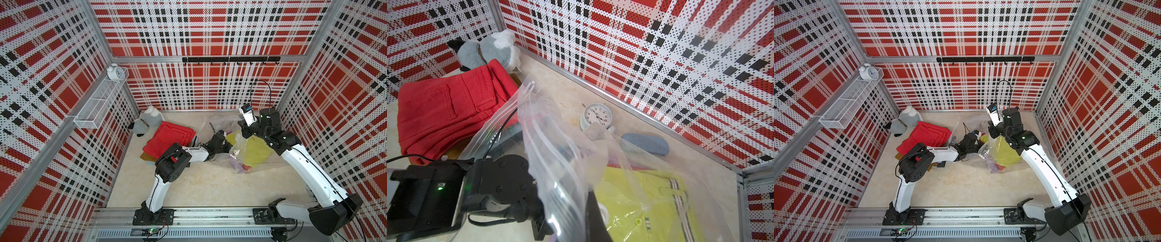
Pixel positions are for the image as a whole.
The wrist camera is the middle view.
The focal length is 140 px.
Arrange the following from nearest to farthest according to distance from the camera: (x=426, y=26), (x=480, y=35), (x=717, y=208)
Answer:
(x=717, y=208) < (x=426, y=26) < (x=480, y=35)

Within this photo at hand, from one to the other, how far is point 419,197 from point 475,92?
12.22 inches

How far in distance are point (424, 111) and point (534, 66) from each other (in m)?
0.432

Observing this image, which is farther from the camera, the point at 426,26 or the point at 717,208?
the point at 426,26

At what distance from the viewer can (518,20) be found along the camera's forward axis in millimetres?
643

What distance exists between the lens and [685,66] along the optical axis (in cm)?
39.8

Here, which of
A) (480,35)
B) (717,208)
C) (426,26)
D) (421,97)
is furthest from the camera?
(480,35)

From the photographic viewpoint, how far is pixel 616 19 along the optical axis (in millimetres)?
418

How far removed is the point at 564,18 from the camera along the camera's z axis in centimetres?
50.9

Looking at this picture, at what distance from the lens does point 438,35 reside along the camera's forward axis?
0.535 m

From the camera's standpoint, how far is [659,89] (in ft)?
1.605

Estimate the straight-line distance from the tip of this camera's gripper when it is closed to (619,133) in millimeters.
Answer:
446

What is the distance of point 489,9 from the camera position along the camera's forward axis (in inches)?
25.13

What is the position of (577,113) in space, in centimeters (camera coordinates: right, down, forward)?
(-1.1, -2.0, 53.7)

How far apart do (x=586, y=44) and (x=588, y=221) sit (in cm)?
56.5

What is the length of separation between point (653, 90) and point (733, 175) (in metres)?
0.389

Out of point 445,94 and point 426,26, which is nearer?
point 445,94

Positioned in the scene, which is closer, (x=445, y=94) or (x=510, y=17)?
(x=445, y=94)

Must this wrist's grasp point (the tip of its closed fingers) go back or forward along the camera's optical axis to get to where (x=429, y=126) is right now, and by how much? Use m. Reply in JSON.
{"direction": "forward", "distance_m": 0.224}

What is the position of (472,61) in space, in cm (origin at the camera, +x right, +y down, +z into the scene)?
(-43.4, -21.9, 54.4)

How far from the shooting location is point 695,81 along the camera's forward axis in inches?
16.08

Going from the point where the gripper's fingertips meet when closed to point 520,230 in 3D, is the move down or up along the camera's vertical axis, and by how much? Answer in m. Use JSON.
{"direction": "down", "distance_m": 0.201}

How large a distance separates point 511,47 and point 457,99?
290mm

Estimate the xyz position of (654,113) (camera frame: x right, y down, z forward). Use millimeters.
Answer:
(307, -24, 558)

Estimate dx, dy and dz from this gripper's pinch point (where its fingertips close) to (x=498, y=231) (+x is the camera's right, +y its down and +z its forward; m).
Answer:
(-0.197, 0.200, 0.229)

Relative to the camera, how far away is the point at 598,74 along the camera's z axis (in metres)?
0.597

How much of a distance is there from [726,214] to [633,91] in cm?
45.6
